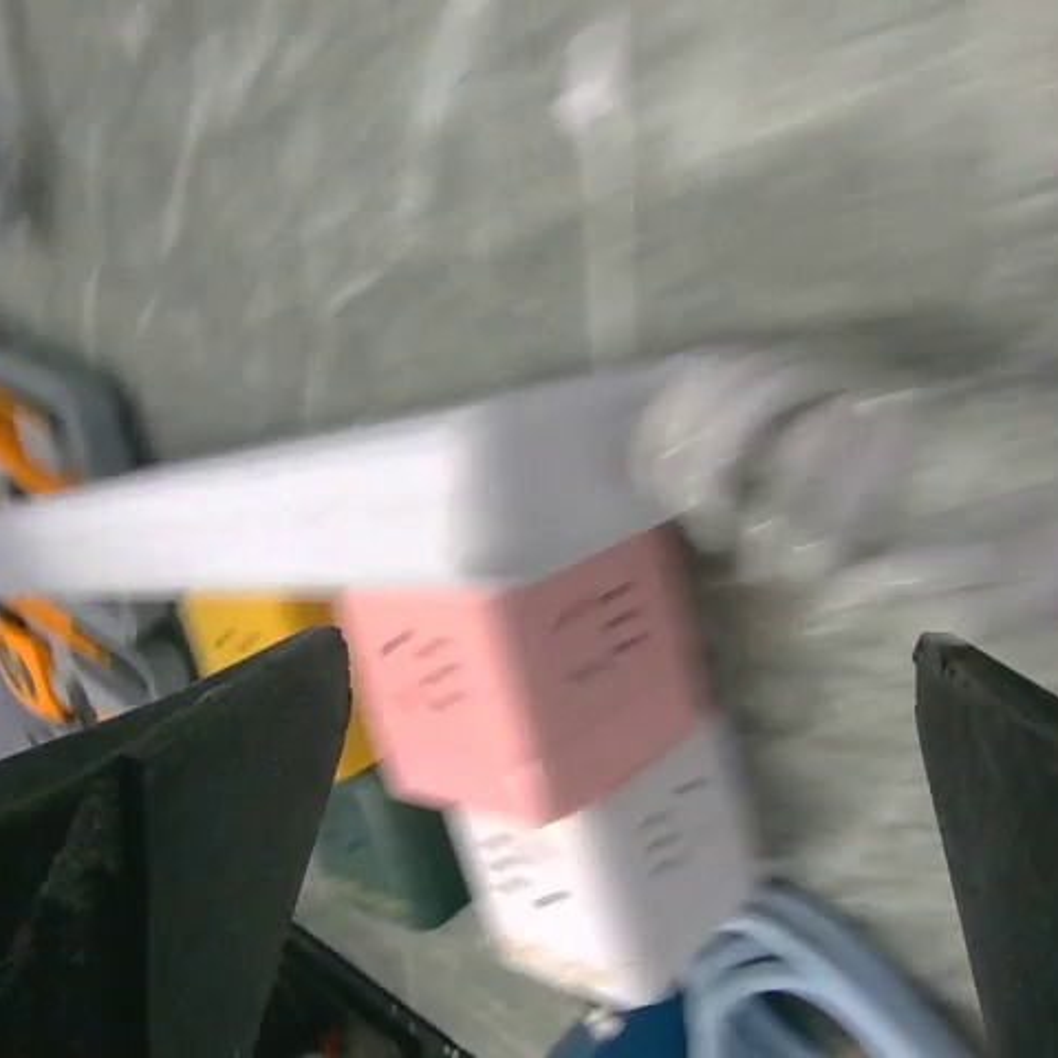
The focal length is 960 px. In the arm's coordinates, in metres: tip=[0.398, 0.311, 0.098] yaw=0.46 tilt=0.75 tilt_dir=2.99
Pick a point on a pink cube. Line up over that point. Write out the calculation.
Pink cube: at (534, 684)
Where the gripper would land: (867, 478)
Error right in the image ≈ -0.047 m
Error up in the image ≈ -0.043 m
Image right, in the arm's axes = (cos(yaw), sin(yaw)) = (cos(0.46), sin(0.46)) = (0.896, 0.444)
Image up, in the arm's axes = (-sin(yaw), cos(yaw)) = (-0.444, 0.896)
Move = error right × image right + error up × image up = -0.047 × (0.896, 0.444) + (-0.043) × (-0.444, 0.896) = (-0.023, -0.059) m
Goal = tip + move = (0.398, 0.311) + (-0.023, -0.059) = (0.375, 0.252) m
Distance to move = √((-0.023)² + (-0.059)²) = 0.063 m
Already lined up (within 0.02 m)? 0.063 ≥ 0.02, so no
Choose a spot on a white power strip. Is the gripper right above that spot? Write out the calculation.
White power strip: at (611, 887)
Where the gripper would land: (867, 478)
Error right in the image ≈ -0.030 m
Error up in the image ≈ -0.096 m
Image right, in the arm's axes = (cos(yaw), sin(yaw)) = (cos(0.46), sin(0.46)) = (0.896, 0.444)
Image up, in the arm's axes = (-sin(yaw), cos(yaw)) = (-0.444, 0.896)
Move = error right × image right + error up × image up = -0.030 × (0.896, 0.444) + (-0.096) × (-0.444, 0.896) = (0.016, -0.099) m
Goal = tip + move = (0.398, 0.311) + (0.016, -0.099) = (0.414, 0.212) m
Distance to move = √(0.016² + (-0.099)²) = 0.100 m
Lined up (within 0.02 m)? 0.100 ≥ 0.02, so no
